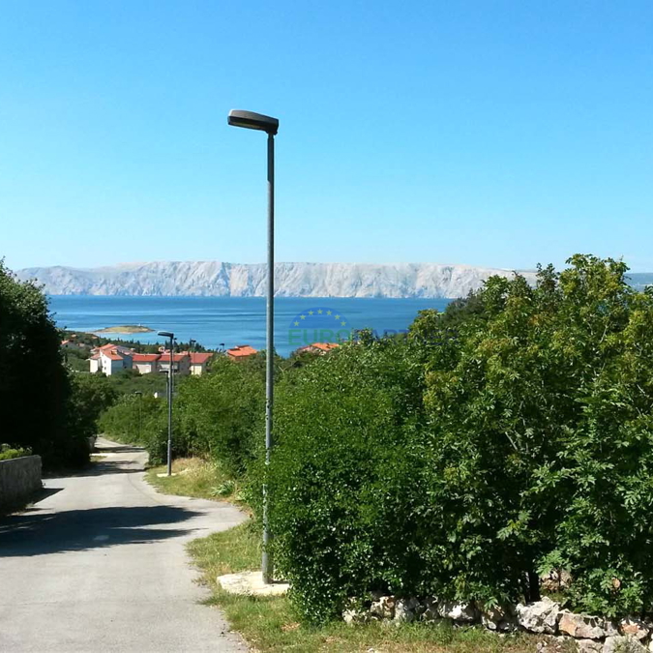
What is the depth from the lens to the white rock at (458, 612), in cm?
860.2
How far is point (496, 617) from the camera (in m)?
8.500
